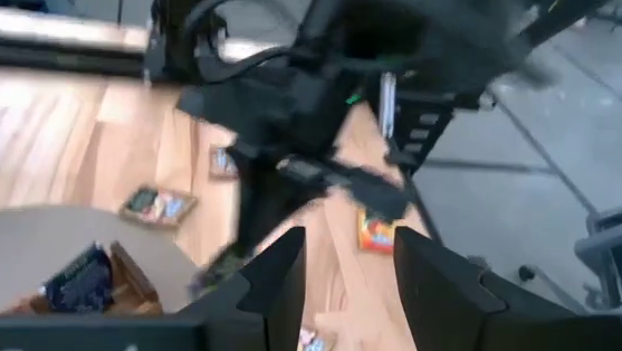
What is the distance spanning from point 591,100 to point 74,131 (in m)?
3.997

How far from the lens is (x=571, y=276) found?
1674 millimetres

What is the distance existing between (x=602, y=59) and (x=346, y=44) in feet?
17.303

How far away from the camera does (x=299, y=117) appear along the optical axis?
0.202 meters

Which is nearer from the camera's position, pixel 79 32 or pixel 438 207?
pixel 79 32

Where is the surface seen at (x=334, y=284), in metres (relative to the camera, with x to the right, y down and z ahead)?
(0.029, 0.133, 0.438)

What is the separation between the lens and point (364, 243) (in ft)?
1.600

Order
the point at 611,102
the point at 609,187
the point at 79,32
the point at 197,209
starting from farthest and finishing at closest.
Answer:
the point at 611,102
the point at 609,187
the point at 79,32
the point at 197,209

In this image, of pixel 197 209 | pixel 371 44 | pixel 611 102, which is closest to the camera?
pixel 371 44

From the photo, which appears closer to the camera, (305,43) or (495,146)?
(305,43)

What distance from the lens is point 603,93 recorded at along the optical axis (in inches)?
133.88

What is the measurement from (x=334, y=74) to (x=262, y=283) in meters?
0.173

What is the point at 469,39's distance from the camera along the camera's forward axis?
17.5 centimetres

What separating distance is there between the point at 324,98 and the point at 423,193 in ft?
5.714

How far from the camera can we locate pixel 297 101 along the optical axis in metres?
0.196

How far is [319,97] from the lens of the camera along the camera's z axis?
214 mm

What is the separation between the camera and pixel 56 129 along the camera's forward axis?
0.512m

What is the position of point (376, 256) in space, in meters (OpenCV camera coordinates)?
(0.089, 0.109, 0.481)

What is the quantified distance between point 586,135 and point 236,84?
334.9cm

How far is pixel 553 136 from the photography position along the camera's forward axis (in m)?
2.597

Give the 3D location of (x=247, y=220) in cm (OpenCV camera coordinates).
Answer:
(-4.5, 3.2, 25.5)

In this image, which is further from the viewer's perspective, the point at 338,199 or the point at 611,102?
the point at 611,102

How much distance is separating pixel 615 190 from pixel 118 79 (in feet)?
9.380
